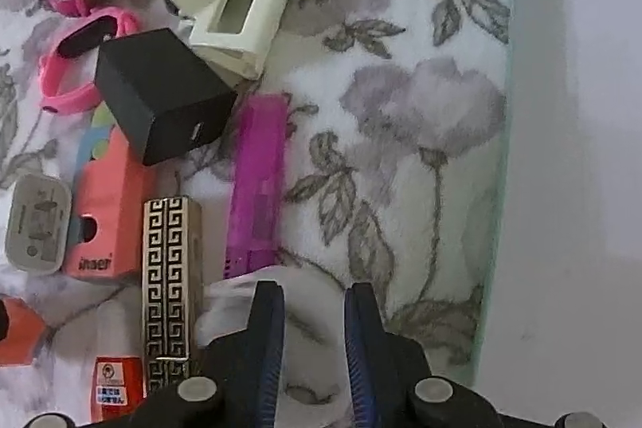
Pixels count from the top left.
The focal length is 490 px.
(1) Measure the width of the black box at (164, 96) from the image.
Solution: 4.5 cm
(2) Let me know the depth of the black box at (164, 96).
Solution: 17.9 cm
